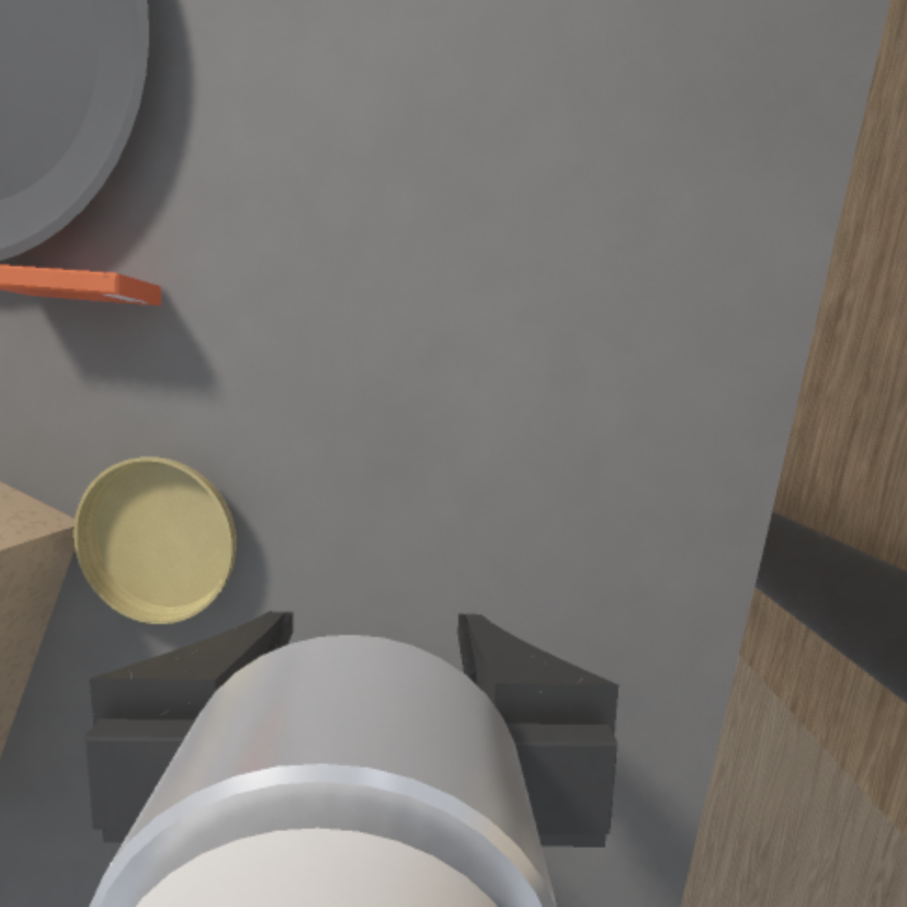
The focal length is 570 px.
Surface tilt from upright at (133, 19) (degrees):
65 degrees
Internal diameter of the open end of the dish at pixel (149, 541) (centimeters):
5.8 cm
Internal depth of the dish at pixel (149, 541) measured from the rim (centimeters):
0.8 cm
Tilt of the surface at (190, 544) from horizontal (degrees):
0 degrees
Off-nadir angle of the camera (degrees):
8 degrees
